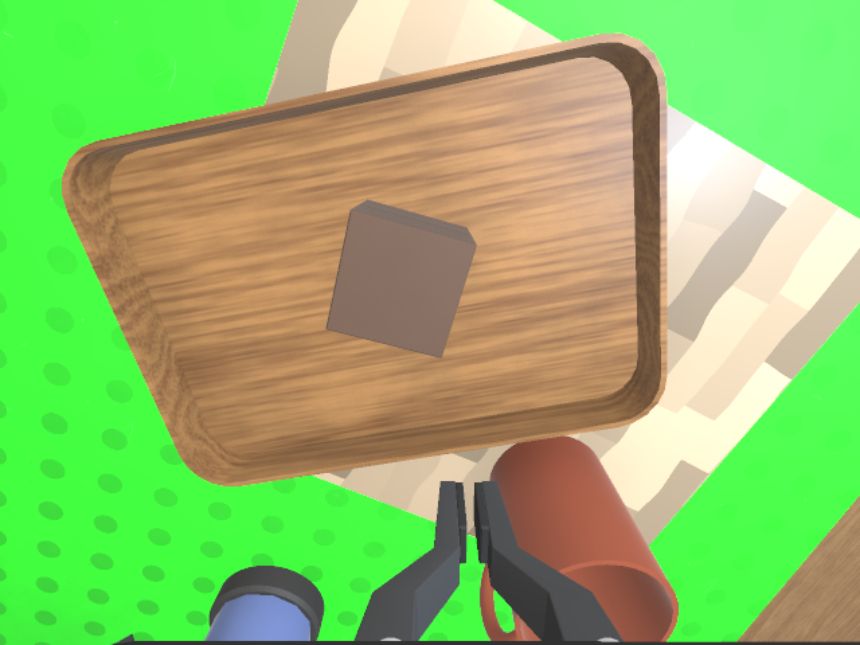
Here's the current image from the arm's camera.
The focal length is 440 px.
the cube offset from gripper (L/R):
left by 0.026m
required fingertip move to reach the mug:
right by 0.066m; down by 0.089m; forward by 0.076m
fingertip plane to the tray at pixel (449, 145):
0.157m
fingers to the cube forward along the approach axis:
0.098m
